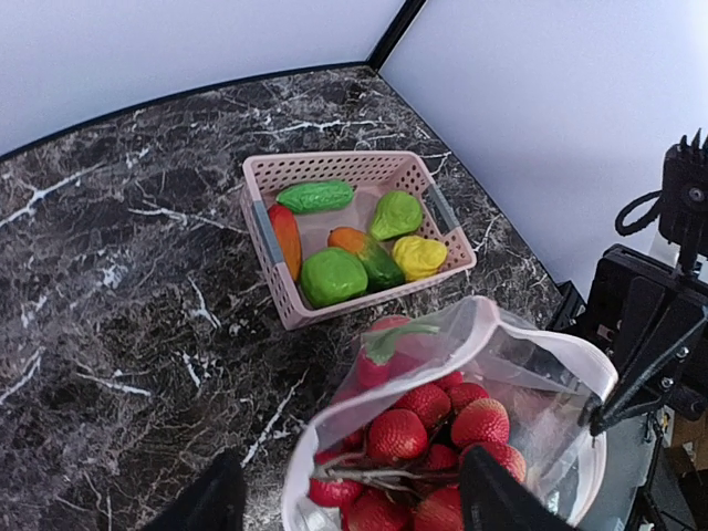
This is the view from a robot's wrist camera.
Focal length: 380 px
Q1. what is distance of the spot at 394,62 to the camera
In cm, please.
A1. 85.9

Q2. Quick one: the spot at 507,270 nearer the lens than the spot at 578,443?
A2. No.

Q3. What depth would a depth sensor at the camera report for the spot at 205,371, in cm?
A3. 38.6

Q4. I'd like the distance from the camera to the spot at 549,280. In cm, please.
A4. 74.8

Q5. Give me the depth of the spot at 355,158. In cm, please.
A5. 53.5

